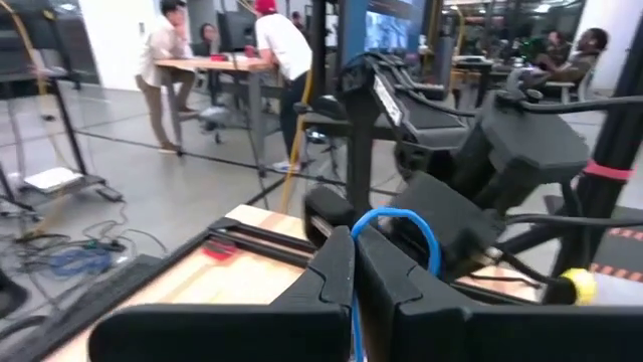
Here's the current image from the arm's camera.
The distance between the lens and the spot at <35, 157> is 2.9 meters.
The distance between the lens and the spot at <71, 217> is 2.2 meters.
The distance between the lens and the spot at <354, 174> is 0.6 meters.
